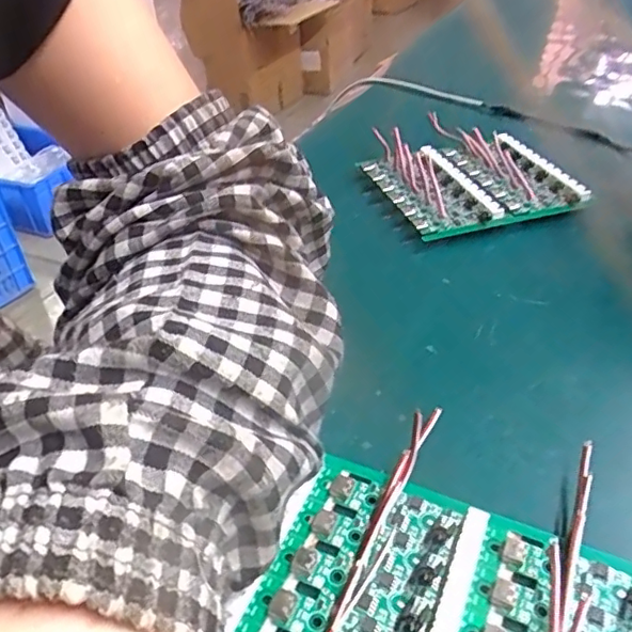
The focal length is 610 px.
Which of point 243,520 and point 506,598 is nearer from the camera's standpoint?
point 243,520

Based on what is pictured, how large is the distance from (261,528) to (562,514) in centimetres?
11.8

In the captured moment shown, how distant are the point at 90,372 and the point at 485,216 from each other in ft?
0.876

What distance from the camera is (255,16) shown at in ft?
6.778

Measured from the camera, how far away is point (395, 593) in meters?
0.197

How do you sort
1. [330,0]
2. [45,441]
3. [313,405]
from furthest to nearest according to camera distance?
1. [330,0]
2. [313,405]
3. [45,441]

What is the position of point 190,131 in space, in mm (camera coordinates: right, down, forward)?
(-53, -77, 255)

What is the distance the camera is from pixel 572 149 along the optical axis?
525 mm

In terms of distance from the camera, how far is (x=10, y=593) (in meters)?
0.118

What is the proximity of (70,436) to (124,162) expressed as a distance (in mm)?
136

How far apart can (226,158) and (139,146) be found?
0.118 ft

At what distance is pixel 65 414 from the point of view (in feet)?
0.481

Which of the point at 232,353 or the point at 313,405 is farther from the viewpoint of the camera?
the point at 313,405

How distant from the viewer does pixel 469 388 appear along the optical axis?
27.2 centimetres

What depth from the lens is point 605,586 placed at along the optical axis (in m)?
0.197

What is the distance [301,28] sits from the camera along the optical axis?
97.13 inches

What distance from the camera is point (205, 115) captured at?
26.2cm

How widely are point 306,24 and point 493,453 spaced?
8.259 feet

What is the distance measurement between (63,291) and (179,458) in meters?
0.138

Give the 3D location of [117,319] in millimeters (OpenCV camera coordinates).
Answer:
(-62, 1, 191)

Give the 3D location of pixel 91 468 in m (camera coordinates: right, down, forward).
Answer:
(-0.053, 0.036, 0.143)

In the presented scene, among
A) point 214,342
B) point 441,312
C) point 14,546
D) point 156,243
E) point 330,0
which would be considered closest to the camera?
point 14,546

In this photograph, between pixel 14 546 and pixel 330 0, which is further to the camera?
pixel 330 0
